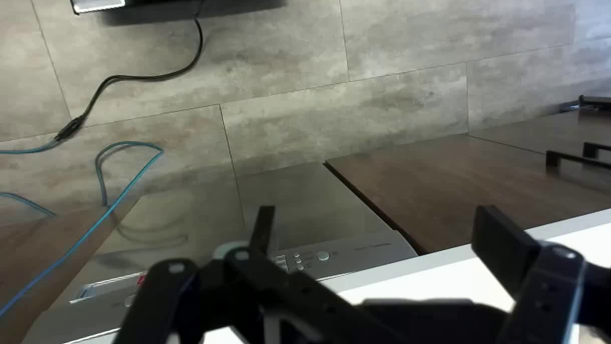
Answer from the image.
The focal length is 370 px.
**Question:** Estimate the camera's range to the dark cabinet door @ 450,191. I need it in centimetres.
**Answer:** I'd estimate 81.0cm.

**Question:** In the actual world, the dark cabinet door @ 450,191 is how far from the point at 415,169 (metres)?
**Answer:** About 0.196m, straight-line.

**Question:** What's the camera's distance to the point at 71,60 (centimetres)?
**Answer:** Roughly 109.6cm.

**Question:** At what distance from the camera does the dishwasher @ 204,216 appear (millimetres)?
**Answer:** Close to 885mm.

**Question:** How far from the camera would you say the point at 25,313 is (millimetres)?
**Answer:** The depth is 595mm.

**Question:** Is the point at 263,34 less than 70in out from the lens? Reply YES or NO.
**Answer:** YES

